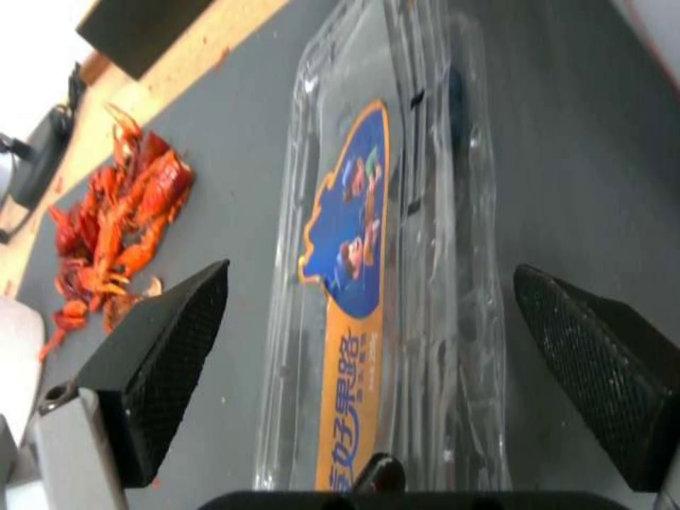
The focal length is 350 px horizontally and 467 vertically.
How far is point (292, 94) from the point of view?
0.899 ft

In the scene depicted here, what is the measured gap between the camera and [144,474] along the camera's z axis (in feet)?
0.235

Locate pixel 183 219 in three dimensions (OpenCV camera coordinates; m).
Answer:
(-0.143, -0.027, 0.309)

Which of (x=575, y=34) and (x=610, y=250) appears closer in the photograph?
(x=610, y=250)

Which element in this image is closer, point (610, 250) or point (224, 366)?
point (610, 250)

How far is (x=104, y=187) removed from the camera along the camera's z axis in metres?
0.361

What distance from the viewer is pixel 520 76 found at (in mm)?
173

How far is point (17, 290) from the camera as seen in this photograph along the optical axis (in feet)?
1.673

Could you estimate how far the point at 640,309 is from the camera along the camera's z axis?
12.3cm

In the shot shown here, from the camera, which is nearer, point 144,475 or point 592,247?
point 144,475

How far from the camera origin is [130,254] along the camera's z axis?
0.310 m

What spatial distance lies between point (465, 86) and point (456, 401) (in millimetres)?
126

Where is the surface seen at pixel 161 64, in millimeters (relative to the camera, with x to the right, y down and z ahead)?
(-245, -198, 461)

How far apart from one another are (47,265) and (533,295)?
1.918 feet

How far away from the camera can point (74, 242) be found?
346mm

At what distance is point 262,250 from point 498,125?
0.157m

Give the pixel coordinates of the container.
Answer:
(426, 283)

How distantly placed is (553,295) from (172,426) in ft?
0.348
